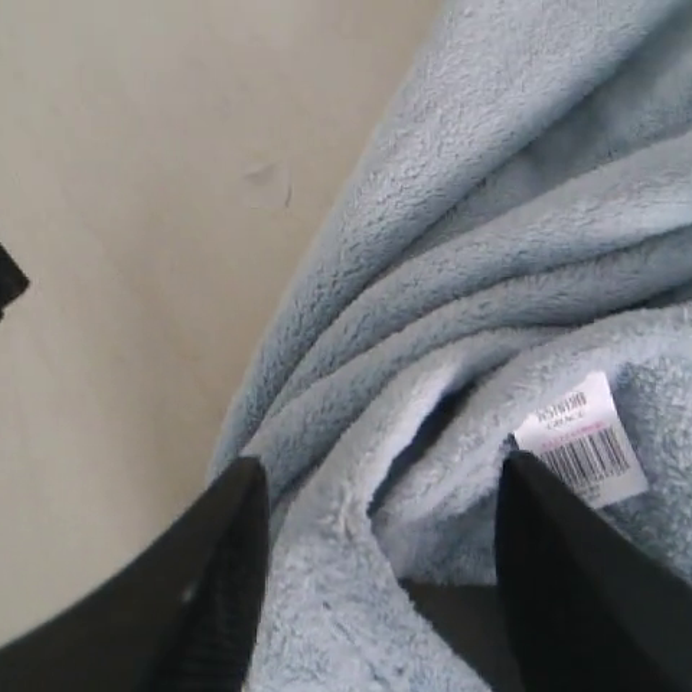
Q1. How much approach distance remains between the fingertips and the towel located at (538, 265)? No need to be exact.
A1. 95 millimeters

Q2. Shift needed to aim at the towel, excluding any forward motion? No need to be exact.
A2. right: 46 millimeters and up: 14 millimeters

